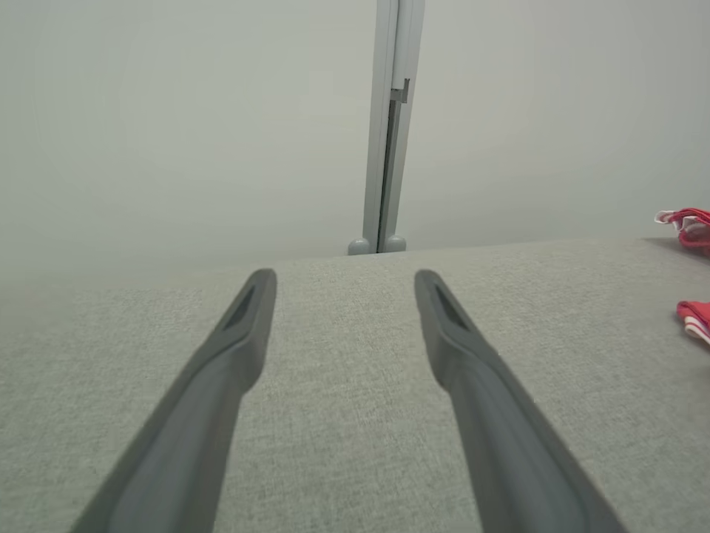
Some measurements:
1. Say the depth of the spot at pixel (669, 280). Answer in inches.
12.5
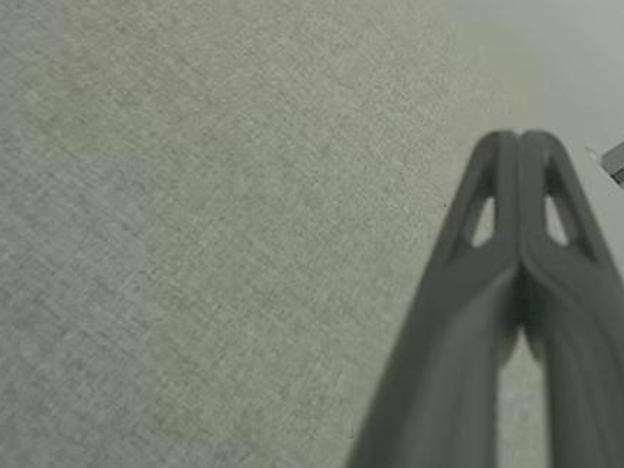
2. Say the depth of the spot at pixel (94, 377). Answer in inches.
7.9
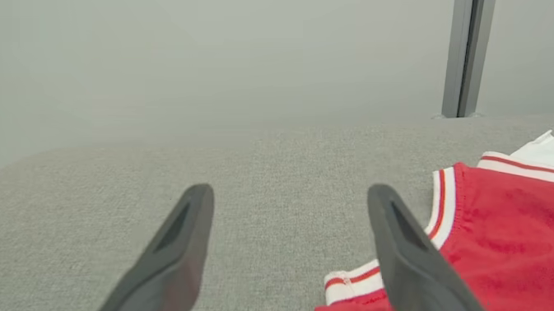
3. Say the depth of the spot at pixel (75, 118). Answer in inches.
33.3
